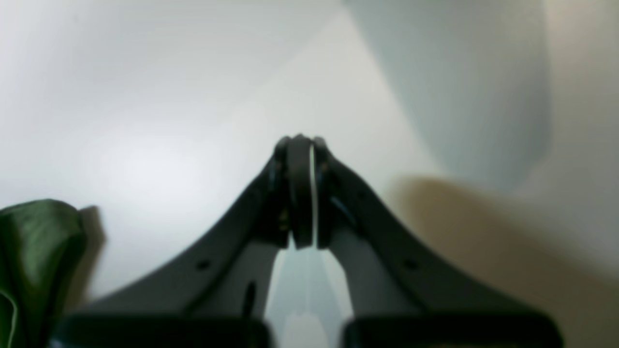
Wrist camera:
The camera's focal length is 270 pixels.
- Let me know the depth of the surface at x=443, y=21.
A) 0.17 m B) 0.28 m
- A) 0.17 m
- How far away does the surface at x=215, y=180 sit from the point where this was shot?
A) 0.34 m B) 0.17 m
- B) 0.17 m
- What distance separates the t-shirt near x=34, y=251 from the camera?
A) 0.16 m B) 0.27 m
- A) 0.16 m
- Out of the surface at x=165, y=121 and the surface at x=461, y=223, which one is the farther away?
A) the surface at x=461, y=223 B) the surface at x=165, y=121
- B) the surface at x=165, y=121
